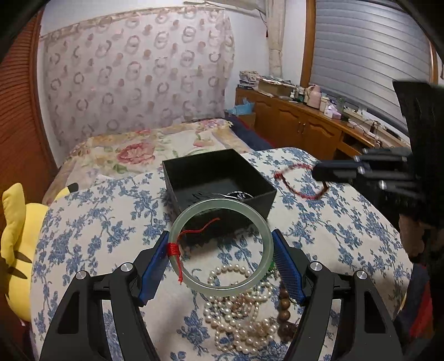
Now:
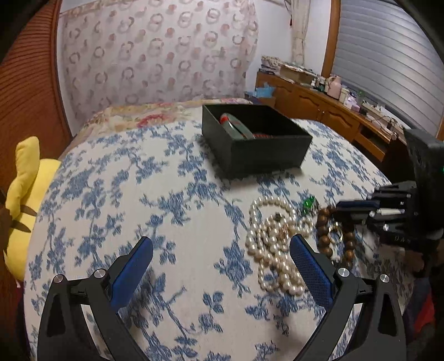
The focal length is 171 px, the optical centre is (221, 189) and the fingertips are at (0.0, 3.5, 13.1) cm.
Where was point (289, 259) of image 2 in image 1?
[244, 326]
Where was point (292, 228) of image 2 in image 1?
[248, 297]
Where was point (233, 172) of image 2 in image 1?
[193, 238]
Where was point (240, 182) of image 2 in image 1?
[201, 249]
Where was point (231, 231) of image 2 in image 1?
[190, 301]
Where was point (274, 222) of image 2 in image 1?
[230, 291]
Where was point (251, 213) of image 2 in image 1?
[209, 284]
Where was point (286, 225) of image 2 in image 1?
[241, 295]
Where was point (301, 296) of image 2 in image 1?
[255, 354]
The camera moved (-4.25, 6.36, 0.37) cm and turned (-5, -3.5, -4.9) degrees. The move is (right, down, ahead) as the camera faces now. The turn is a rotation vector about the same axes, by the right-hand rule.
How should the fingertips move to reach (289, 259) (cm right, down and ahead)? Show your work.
Match in image 1: (244, 326)
Lens distortion: too large to triangulate
Depth by eye ~ 13.8 cm
Right of the camera ~ 6.2 cm
Down from the camera ~ 6.5 cm
From the fingertips = (right, down, depth) - fingertips = (6.2, 6.5, 13.8) - (0.0, 3.5, 13.1) = (6.2, 3.0, 0.7) cm
Between the fingers? no
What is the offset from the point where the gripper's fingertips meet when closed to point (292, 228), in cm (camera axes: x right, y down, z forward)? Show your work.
Match in image 1: (248, 297)
Lens distortion: too large to triangulate
Depth by eye ~ 15.8 cm
Right of the camera ~ 7.1 cm
Down from the camera ~ 4.0 cm
From the fingertips = (right, down, depth) - fingertips = (7.1, 4.0, 15.8) - (0.0, 3.5, 13.1) = (7.1, 0.5, 2.7) cm
Between the fingers? no
